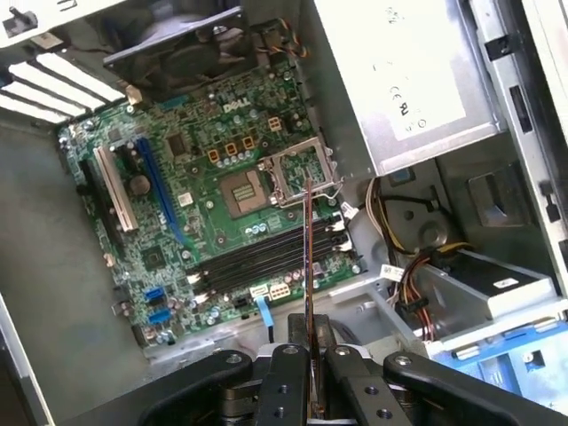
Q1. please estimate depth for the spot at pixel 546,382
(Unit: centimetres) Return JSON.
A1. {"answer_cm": 20.2}

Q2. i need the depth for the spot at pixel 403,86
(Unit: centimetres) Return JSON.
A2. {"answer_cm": 20.3}

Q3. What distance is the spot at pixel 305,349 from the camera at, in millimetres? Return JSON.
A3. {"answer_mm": 122}

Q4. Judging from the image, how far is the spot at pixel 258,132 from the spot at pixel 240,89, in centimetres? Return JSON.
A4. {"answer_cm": 4.6}

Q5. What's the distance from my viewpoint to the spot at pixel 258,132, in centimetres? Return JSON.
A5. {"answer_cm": 34.6}

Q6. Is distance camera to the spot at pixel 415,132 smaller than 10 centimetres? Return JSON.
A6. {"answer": false}

